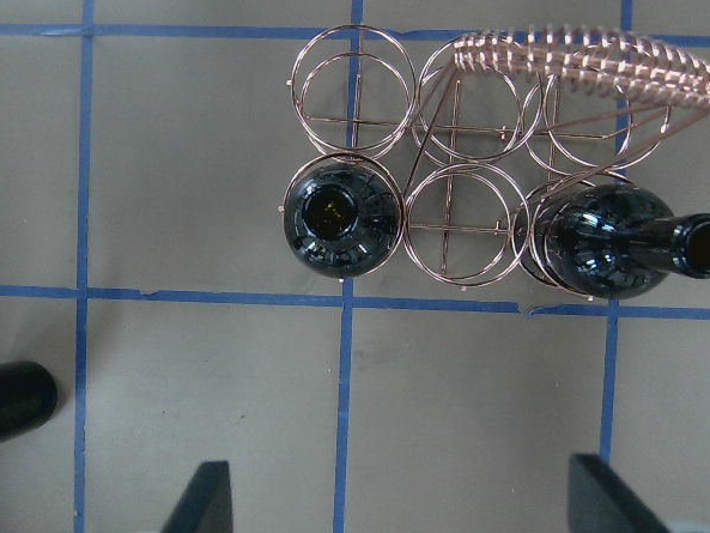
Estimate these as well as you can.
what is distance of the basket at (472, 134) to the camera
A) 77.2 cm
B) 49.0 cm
B)
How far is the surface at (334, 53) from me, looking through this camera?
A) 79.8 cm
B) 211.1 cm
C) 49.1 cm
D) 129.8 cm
C)
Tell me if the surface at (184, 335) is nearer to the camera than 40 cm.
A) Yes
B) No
B)
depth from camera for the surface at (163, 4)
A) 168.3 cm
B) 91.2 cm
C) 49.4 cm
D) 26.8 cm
C)
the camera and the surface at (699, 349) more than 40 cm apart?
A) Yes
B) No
A)
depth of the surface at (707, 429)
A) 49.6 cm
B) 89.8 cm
A)
